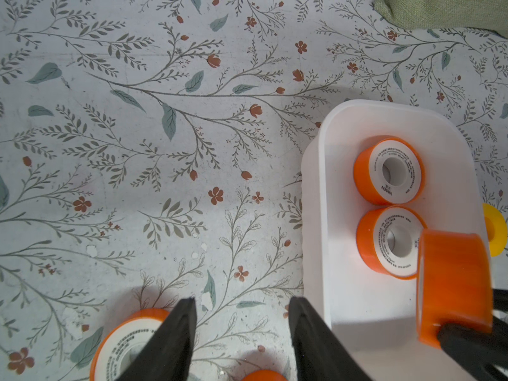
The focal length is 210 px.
The sideways direction that takes the gripper away from the orange roll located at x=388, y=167 is left.
the depth move for the orange roll to reach the orange spool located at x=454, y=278, relative to the camera, is closer
To be horizontally centred in the photo, the orange spool would need to move left.
The answer for where the orange spool is vertically in the image relative to the orange roll is down.
